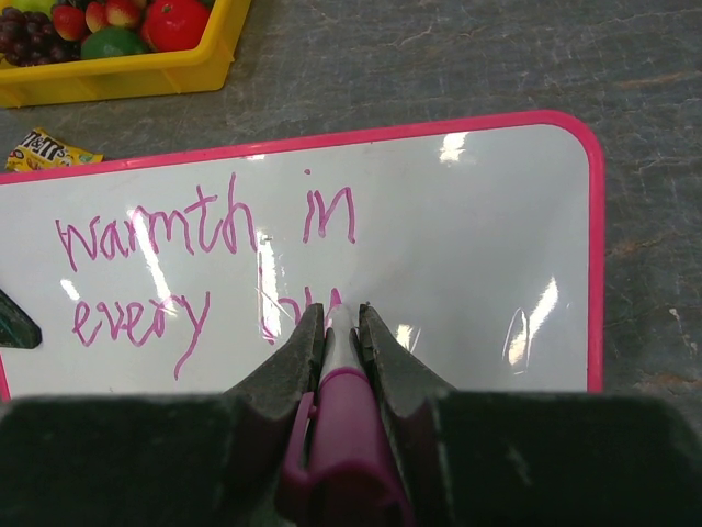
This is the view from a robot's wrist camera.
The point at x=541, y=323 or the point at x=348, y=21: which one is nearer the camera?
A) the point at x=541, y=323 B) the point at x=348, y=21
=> A
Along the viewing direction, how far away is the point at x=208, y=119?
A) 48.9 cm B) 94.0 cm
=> A
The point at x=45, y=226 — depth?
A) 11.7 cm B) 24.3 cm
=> B
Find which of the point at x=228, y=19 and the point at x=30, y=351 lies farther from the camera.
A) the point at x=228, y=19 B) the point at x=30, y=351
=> A
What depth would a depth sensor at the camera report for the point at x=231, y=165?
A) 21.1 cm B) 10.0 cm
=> A
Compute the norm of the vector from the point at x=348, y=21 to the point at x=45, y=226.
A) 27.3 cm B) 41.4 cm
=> B
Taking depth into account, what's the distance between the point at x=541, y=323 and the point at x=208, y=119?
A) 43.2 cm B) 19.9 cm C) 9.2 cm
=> A
